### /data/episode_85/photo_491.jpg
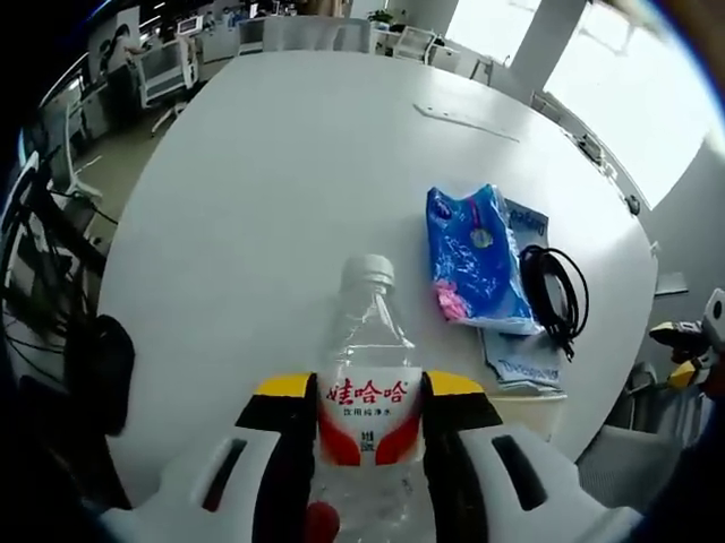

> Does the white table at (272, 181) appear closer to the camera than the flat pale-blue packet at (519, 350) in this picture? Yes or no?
no
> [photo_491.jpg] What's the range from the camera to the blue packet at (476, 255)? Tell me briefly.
6.9 inches, roughly.
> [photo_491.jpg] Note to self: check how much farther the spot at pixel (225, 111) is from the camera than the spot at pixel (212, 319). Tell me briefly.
Just about 5.1 inches.
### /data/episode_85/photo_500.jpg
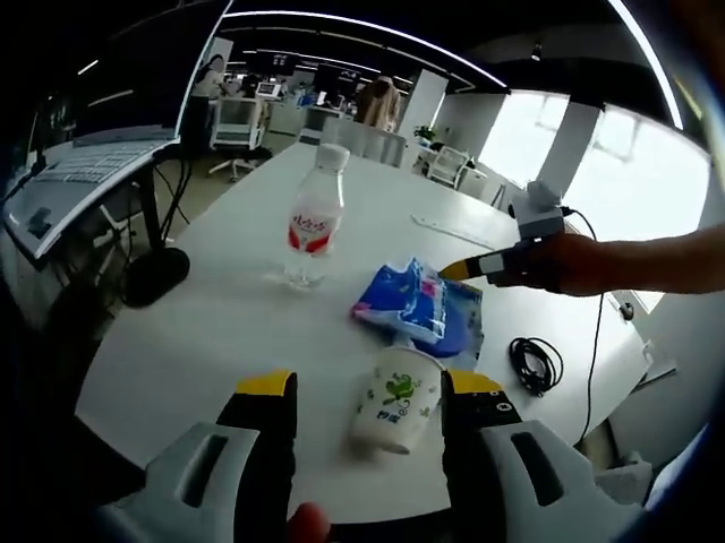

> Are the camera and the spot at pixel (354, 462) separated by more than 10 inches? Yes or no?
no
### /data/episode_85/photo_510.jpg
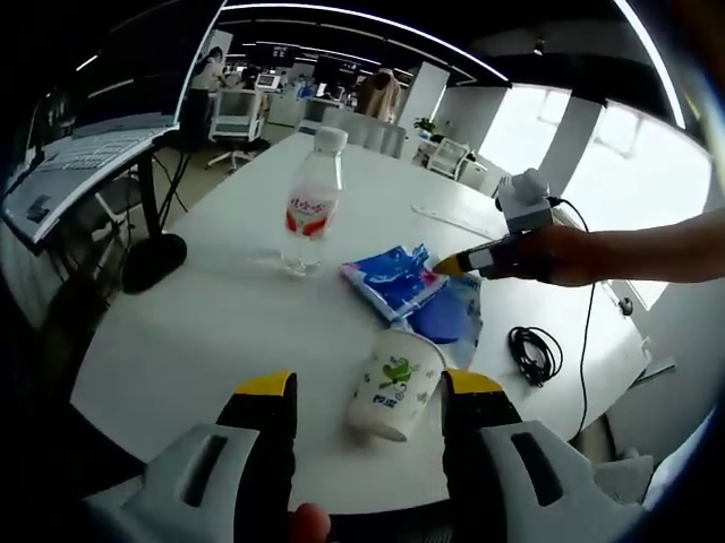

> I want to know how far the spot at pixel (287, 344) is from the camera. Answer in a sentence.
I'd estimate 8.4 inches.
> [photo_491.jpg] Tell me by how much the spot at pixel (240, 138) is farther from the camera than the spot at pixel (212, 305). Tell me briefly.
Looks like 3.6 inches.
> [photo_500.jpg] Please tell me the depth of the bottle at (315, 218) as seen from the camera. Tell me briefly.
About 8.9 inches from the camera.
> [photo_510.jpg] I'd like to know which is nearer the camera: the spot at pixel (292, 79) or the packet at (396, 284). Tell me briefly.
Looks like the packet at (396, 284).
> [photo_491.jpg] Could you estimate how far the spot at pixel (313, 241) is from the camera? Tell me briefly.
Maybe 7.3 inches.
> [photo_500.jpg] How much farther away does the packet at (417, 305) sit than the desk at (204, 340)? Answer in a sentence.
That's about 3.5 inches.
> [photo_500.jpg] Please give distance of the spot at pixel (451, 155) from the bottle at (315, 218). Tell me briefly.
approx 135.9 inches
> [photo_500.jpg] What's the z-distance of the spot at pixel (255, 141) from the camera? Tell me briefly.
Around 81.7 inches.
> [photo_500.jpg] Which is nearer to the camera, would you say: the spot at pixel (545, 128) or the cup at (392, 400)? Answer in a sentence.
It's the cup at (392, 400).
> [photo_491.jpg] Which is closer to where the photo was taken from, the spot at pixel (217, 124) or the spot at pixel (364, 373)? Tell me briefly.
Looks like the spot at pixel (364, 373).
